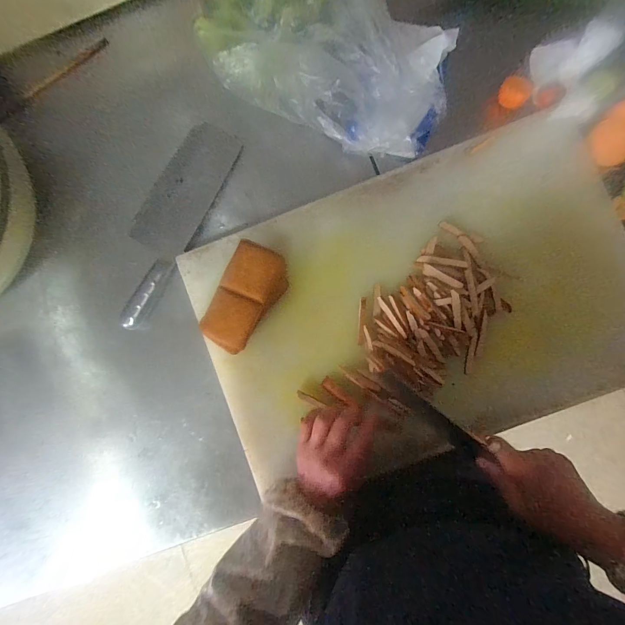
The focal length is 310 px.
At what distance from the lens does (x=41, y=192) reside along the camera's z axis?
0.455m

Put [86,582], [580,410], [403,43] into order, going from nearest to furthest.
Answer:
[403,43] < [580,410] < [86,582]

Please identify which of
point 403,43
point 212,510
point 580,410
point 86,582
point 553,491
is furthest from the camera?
point 86,582

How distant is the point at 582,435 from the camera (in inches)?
46.03

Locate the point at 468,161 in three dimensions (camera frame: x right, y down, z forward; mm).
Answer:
(211, -204, 423)

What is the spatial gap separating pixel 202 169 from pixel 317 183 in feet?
0.571

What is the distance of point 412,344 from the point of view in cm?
39.5

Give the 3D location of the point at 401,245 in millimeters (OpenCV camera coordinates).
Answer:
(120, -90, 421)

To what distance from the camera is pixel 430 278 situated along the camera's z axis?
1.296ft

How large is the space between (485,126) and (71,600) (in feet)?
6.870

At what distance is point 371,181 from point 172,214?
0.290 meters

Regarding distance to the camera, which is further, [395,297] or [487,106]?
[487,106]

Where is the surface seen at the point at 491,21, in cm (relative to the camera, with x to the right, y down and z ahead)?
(25.9, -42.0, 45.0)

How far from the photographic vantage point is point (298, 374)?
1.364ft

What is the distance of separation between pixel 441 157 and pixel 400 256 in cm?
14.8

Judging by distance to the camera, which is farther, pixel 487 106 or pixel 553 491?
pixel 487 106

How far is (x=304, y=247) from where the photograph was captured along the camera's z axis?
0.420 m

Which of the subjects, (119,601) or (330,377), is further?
(119,601)

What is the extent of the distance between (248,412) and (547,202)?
48.8cm

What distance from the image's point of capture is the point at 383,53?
1.233 feet

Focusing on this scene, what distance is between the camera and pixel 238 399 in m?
0.424

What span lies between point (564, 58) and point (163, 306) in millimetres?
651

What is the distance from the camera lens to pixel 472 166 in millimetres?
422
